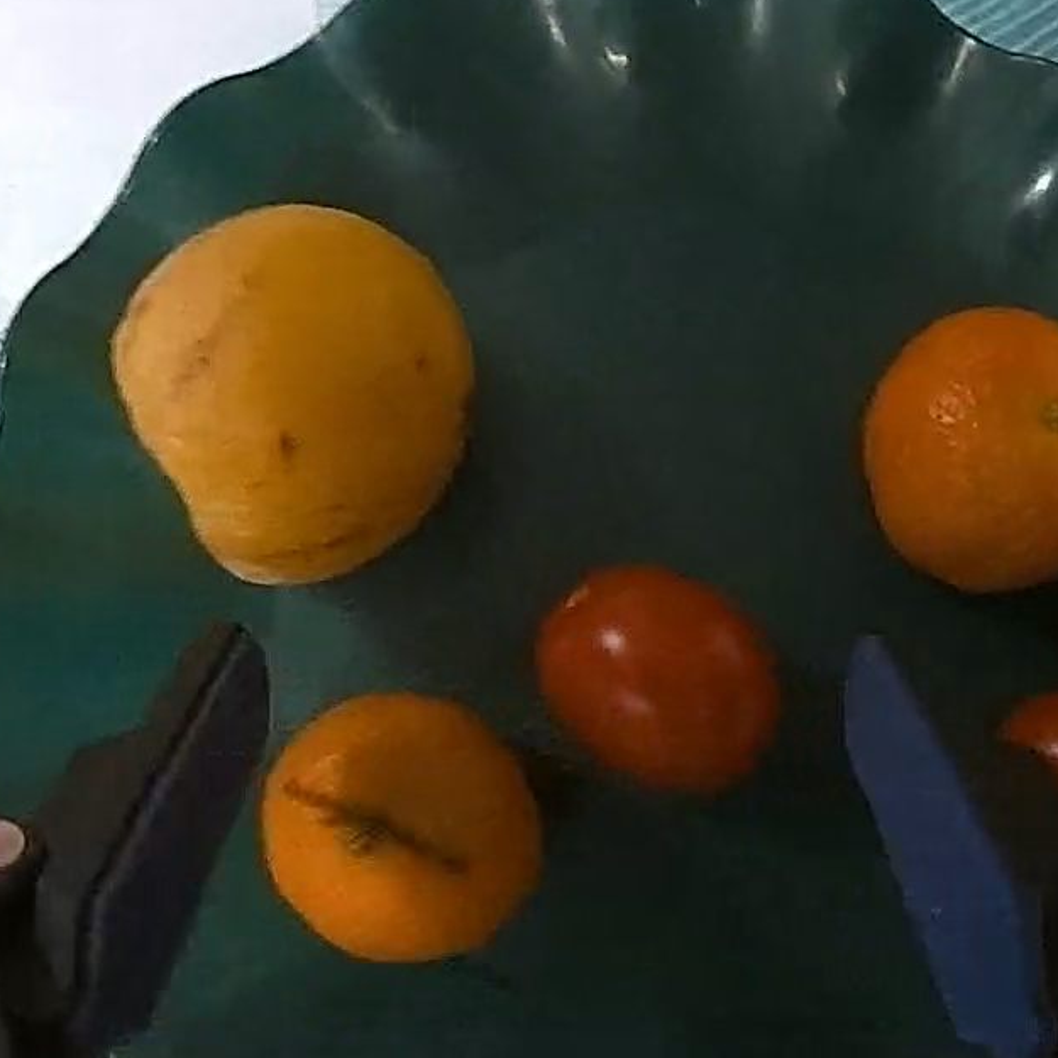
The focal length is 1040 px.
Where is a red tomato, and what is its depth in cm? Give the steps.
Location: (649, 662)
Opposite edges: (590, 750), (733, 608)
Size in pixels = √((733 - 590)² + (750 - 608)²) = 202 px
True size ≈ 2.8 cm
Distance = focal length × true size / size in pixels = 1040 × 2.8 / 202 = 14.4 cm
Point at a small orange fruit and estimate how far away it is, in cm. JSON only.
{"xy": [395, 808], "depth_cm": 12.5}
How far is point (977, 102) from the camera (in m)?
0.182
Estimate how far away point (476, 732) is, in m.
0.136
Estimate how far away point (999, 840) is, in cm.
7.6
